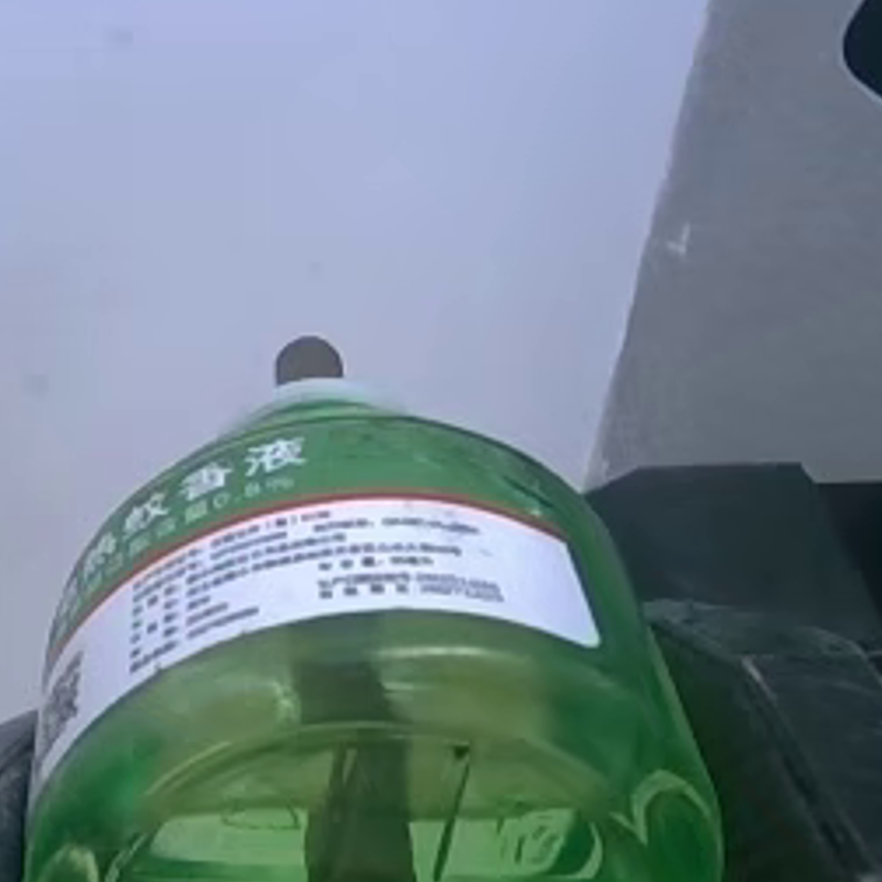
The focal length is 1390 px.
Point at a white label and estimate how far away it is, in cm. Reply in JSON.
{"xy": [341, 554], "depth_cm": 8.3}
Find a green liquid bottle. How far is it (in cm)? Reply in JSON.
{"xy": [372, 820], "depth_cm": 8.2}
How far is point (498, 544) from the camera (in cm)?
8.5
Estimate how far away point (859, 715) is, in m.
0.08
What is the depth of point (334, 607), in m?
0.08
